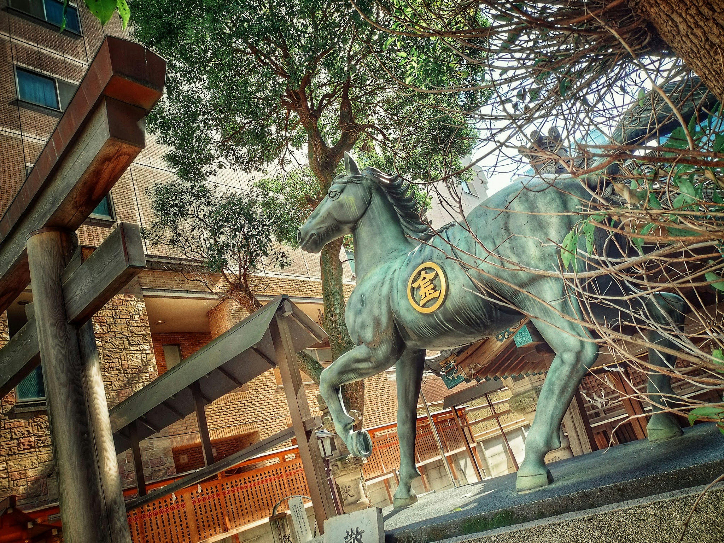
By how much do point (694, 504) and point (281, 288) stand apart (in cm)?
1438

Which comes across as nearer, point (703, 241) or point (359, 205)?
point (703, 241)

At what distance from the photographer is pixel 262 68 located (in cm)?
941

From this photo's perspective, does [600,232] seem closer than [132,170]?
Yes

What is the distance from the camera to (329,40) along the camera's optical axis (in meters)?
8.66

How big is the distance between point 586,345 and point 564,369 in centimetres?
16

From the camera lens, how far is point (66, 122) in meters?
3.20

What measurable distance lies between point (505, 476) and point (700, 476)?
96.9 inches

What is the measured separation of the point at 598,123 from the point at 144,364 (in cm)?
1178

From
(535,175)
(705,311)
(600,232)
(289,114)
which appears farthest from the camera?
(289,114)

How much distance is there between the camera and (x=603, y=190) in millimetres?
1882

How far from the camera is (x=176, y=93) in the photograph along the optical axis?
983 cm

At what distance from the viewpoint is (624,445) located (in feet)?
12.5

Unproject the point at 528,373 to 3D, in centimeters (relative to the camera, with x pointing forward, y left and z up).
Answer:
(831, -267, -163)

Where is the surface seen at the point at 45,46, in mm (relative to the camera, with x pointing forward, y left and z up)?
(13188, 8056, 5719)

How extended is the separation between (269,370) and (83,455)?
38.8ft

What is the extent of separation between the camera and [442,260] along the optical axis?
3.06 m

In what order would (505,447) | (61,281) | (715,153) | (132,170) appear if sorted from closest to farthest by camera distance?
(715,153) < (61,281) < (132,170) < (505,447)

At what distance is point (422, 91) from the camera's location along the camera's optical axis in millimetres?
2201

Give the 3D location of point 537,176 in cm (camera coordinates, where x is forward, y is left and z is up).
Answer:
(253, -86, 47)

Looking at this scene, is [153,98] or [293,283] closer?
[153,98]

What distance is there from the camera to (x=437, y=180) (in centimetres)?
213

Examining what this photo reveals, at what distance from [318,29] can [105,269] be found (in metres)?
6.94
